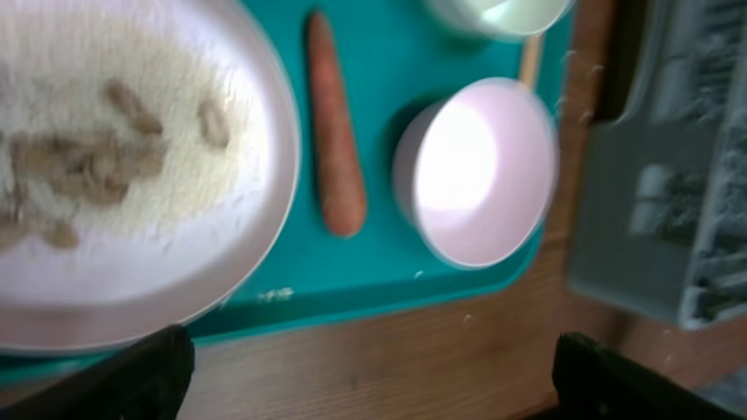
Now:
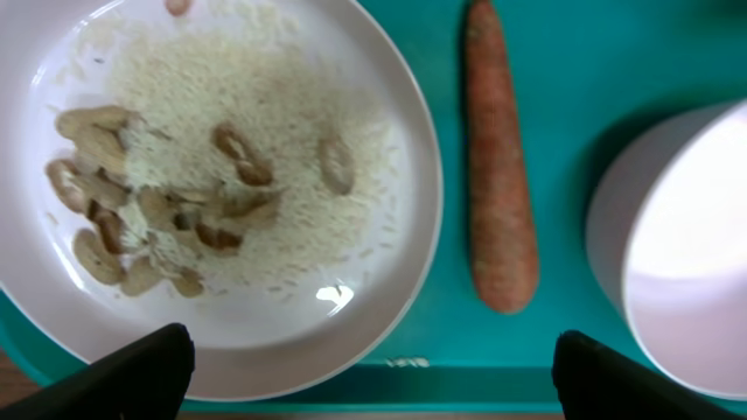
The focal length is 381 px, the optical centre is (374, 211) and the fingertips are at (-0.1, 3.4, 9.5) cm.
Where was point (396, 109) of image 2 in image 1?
[260, 83]
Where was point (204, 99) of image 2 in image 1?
[89, 57]
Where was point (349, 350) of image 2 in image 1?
[225, 285]
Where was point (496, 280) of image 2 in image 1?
[340, 208]
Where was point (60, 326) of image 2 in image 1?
out of view
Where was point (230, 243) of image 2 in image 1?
[120, 188]
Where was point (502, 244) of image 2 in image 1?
[342, 180]
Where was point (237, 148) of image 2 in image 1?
[127, 102]
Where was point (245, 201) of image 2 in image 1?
[135, 149]
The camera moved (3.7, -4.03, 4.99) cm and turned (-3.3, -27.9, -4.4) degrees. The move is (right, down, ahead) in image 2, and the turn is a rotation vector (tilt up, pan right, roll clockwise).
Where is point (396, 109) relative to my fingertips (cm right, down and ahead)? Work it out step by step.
Same point in image 1: (260, 83)
Lens distortion: small
Without the rotation = (260, 83) rotated by (3.3, 27.9, 4.4) degrees = (460, 59)
Shift in x = 460 - 396 = 64 px
Pixels from centre = 460 - 374 = 86 px
Depth = (focal length * move right - pixels from centre * move ahead) / shift = (381 * 3.7 - 86 * 4.99) / 64 = (1409.7 - 429.14) / 64 = 980.56 / 64 = 15.3 cm
Right of the camera = (x - centre x) * depth / focal length = (396 - 374) * 15.3 / 381 = 0.9 cm
Down from the camera = (y - centre y) * depth / focal length = (109 - 211) * 15.3 / 381 = -4.1 cm
Offset = (right, down, depth) - fingertips = (0.9, -4.1, 15.3) - (-0.1, 3.4, 9.5) = (1.0, -7.5, 5.8) cm
Between the fingers? no
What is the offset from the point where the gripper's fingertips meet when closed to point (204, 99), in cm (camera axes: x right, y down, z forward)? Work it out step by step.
Same point in image 1: (89, 57)
Lens distortion: small
Without the rotation = (89, 57) rotated by (3.3, 27.9, 4.4) degrees = (322, 51)
Shift in x = 322 - 204 = 118 px
Pixels from centre = 322 - 374 = -52 px
Depth = (focal length * move right - pixels from centre * move ahead) / shift = (381 * 3.7 - (-52) * 4.99) / 118 = (1409.7 - (-259.48)) / 118 = 1669.18 / 118 = 14.1 cm
Right of the camera = (x - centre x) * depth / focal length = (204 - 374) * 14.1 / 381 = -6.3 cm
Down from the camera = (y - centre y) * depth / focal length = (99 - 211) * 14.1 / 381 = -4.1 cm
Offset = (right, down, depth) - fingertips = (-6.3, -4.1, 14.1) - (-0.1, 3.4, 9.5) = (-6.2, -7.5, 4.6) cm
Between the fingers? no
